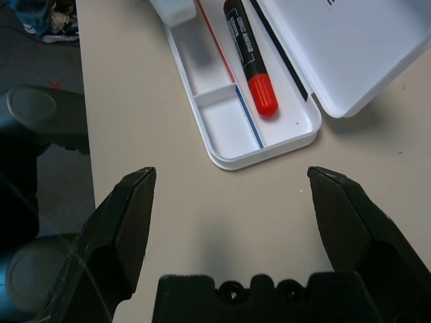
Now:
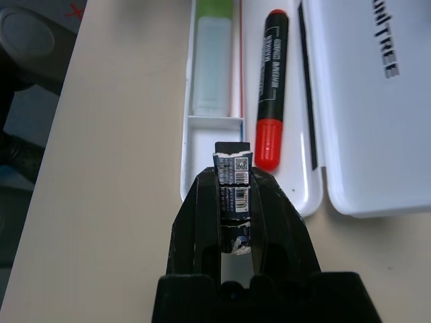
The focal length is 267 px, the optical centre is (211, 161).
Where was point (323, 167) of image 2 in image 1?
[312, 94]
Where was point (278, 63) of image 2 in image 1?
[246, 33]
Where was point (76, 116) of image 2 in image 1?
[106, 132]
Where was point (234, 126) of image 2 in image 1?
[231, 93]
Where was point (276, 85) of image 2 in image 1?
[251, 49]
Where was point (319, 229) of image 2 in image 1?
[330, 143]
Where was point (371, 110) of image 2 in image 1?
[328, 33]
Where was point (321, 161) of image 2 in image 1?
[309, 90]
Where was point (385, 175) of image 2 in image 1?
[358, 71]
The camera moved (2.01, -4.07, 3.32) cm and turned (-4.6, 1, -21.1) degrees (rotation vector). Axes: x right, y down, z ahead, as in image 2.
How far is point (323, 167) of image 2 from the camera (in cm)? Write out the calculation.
In image 1: (312, 94)
Lens distortion: small
Without the rotation = (312, 94) rotated by (4.6, -1, 21.1) degrees = (330, 113)
Shift in y = 113 - 167 = -54 px
Pixels from centre = 113 - 161 = -48 px
Depth = (focal length * move down - pixels from centre * move ahead) / shift = (267 * (-4.07) - (-48) * 3.32) / (-54) = (-1086.69 - (-159.36)) / (-54) = -927.33 / (-54) = 17.2 cm
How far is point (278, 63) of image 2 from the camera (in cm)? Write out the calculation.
In image 1: (246, 33)
Lens distortion: small
Without the rotation = (246, 33) rotated by (4.6, -1, 21.1) degrees = (292, 28)
Shift in y = 28 - 63 = -35 px
Pixels from centre = 28 - 161 = -133 px
Depth = (focal length * move down - pixels from centre * move ahead) / shift = (267 * (-4.07) - (-133) * 3.32) / (-35) = (-1086.69 - (-441.56)) / (-35) = -645.13 / (-35) = 18.4 cm
